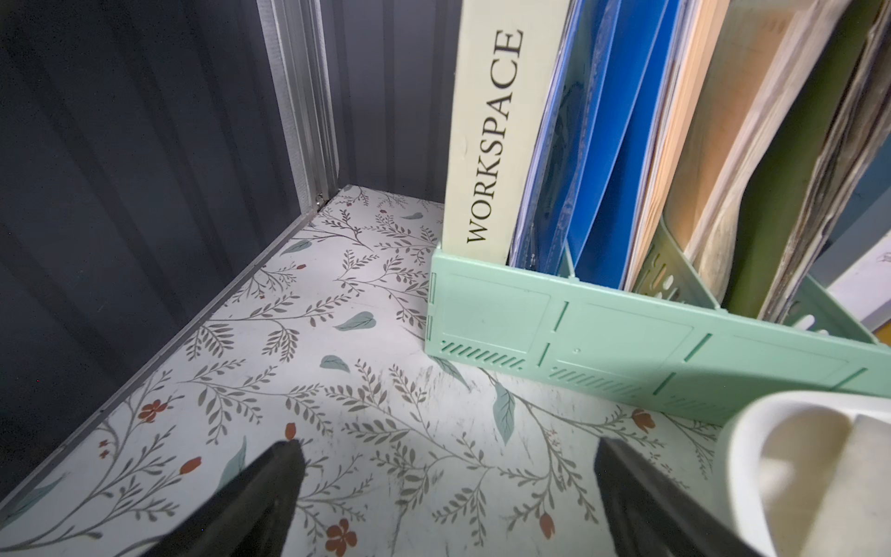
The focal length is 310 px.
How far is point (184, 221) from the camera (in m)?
0.272
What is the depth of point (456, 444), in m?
0.194
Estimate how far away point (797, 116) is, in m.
0.159
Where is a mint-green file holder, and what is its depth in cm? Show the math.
Position in the image: (682, 358)
Edge pixels: (643, 406), (679, 249)
Size in pixels = sqrt((679 - 643)**2 + (406 - 249)**2) = 161 px
Physical size ~ 10.5 cm
Distance = focal length * physical size / size in pixels = 310 * 10.5 / 161 = 20.2 cm
